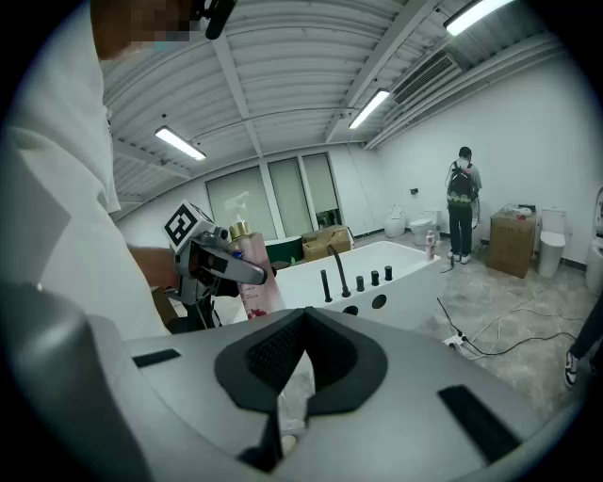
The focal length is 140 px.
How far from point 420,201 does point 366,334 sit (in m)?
3.229

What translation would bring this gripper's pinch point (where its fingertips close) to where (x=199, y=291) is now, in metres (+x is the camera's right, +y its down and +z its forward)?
(-0.157, 0.027, 0.081)

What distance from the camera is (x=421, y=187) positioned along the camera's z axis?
2136 mm

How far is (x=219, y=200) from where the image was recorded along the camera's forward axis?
3090mm

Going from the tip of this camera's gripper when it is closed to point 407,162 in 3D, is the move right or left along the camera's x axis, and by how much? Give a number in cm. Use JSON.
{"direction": "right", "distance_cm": 209.2}

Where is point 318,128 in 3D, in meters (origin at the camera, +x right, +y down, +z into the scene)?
(0.318, -2.342, 2.526)

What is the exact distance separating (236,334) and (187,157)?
11.701 feet

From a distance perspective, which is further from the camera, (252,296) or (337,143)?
(337,143)

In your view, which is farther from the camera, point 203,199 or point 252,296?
point 203,199

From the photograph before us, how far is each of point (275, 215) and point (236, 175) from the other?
1.358 metres

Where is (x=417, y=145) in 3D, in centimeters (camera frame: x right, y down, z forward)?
(206.3, -171.6, 187.4)

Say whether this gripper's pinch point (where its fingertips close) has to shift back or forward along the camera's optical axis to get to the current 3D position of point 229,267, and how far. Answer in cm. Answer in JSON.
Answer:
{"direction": "forward", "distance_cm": 7.3}

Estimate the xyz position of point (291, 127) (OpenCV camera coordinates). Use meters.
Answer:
(-0.235, -2.196, 2.344)

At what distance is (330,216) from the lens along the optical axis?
3.359 meters

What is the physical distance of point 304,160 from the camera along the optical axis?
3.160 metres

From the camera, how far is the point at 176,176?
2.607m

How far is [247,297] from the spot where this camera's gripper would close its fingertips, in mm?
121

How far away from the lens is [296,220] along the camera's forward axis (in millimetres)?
3318

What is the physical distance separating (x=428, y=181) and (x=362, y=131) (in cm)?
182.4

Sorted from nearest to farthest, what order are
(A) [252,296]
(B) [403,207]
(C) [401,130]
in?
(A) [252,296], (C) [401,130], (B) [403,207]

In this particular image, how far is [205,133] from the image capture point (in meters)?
1.787

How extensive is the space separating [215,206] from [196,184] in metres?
0.764

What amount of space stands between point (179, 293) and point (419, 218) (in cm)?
338.8

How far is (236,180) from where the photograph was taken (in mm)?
3057

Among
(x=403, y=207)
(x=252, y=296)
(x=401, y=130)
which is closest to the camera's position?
(x=252, y=296)

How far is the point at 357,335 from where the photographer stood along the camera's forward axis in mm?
64

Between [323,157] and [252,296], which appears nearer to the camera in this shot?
[252,296]
